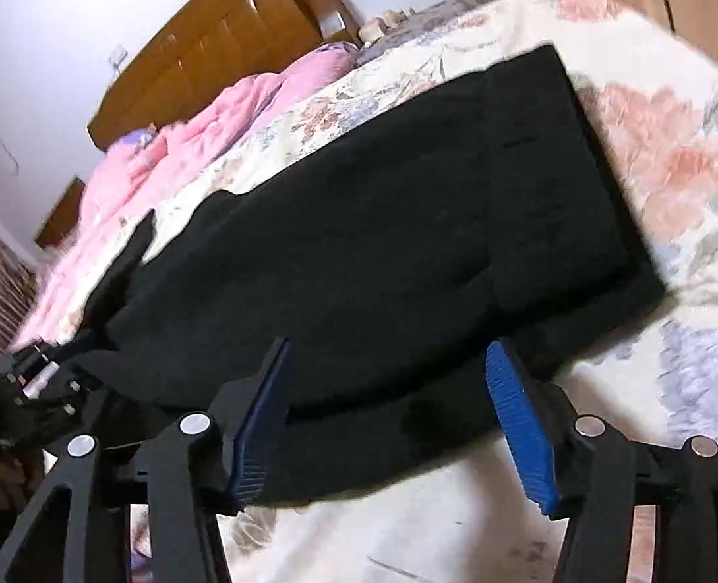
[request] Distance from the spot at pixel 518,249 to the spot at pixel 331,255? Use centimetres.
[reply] 10.6 centimetres
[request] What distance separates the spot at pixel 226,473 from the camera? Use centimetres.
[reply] 7.3 centimetres
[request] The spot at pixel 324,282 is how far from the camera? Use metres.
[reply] 0.215 metres
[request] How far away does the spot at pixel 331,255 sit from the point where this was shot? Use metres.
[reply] 0.224 metres
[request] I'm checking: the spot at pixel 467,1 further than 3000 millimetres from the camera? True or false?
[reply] false
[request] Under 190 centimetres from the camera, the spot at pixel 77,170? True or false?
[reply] false
